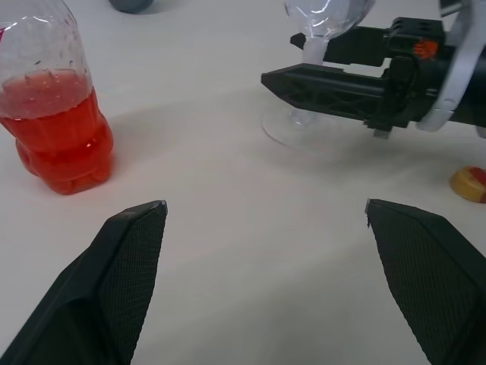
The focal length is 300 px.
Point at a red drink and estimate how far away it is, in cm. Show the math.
Location: (59, 128)
Opposite edges: (16, 147), (100, 113)
Size in the image = √((100 - 16)² + (147 - 113)²) = 91 px
Actual size ≈ 6.1 cm
Distance = focal length · actual size / size in the image = 300 · 6.1 / 91 = 20.1 cm
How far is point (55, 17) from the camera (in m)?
0.17
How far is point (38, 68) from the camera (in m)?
0.17
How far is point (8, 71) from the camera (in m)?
0.17
